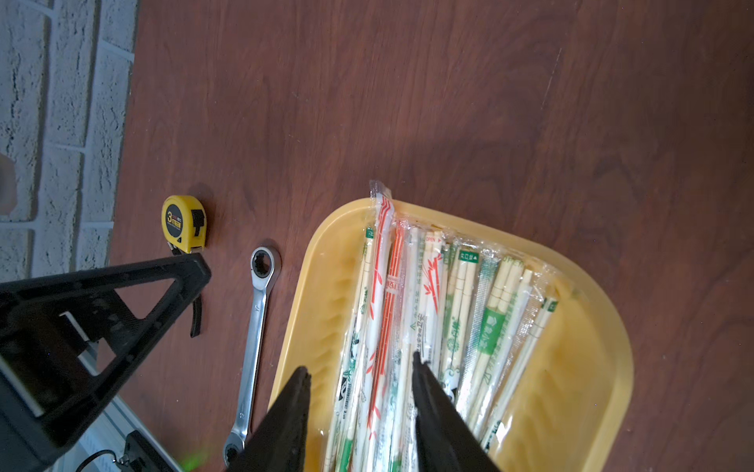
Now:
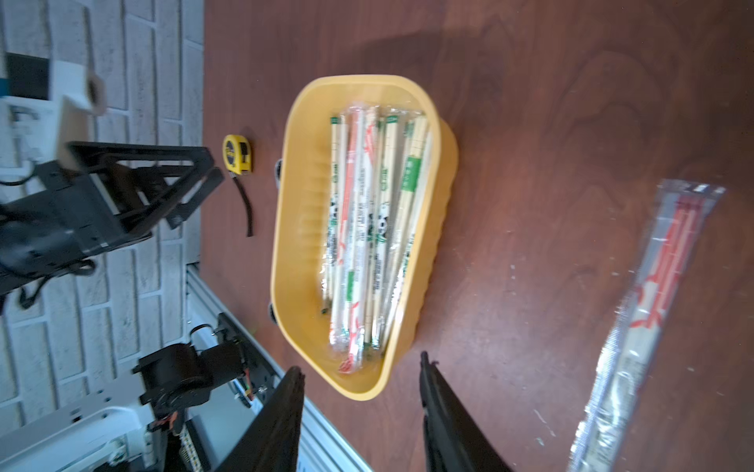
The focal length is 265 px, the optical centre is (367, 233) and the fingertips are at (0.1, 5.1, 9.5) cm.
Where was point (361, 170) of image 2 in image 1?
[417, 315]
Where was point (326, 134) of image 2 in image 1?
[354, 245]
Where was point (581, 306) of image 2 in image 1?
out of view
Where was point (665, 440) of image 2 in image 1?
out of view
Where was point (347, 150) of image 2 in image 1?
[388, 274]
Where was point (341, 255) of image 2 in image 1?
[374, 426]
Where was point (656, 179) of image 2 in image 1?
out of view
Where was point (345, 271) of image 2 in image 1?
[380, 451]
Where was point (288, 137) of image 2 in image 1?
[310, 261]
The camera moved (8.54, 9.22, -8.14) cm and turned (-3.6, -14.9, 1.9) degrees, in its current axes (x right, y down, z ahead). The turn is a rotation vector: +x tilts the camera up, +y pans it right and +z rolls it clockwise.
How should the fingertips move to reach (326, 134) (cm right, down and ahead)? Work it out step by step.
Same point in image 1: (354, 245)
Lens distortion: small
Without the rotation = (354, 245) rotated by (3.6, 14.9, -1.9) degrees = (424, 228)
Disparity in x = 424 - 326 = 98 px
Pixels from centre = 424 - 367 = 57 px
Depth = (focal length × move right - pixels from centre × move ahead) / disparity = (265 × 8.54 - 57 × (-8.14)) / 98 = (2263.1 - (-463.98)) / 98 = 2727.08 / 98 = 27.8 cm
Right of the camera ≈ -4.3 cm
Down from the camera ≈ -9.7 cm
Offset = (right, down, depth) - fingertips = (-4.3, -9.7, 27.8) - (0.1, 5.1, 9.5) = (-4.4, -14.8, 18.3) cm
Between the fingers? no
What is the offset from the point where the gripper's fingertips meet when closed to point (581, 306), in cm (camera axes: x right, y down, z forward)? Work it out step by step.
Same point in image 1: out of view, so can't triangulate
Depth ≈ 17.1 cm
Right of the camera ≈ 13.9 cm
Down from the camera ≈ 4.4 cm
Offset = (right, down, depth) - fingertips = (13.9, 4.4, 17.1) - (0.1, 5.1, 9.5) = (13.8, -0.7, 7.6) cm
Between the fingers? no
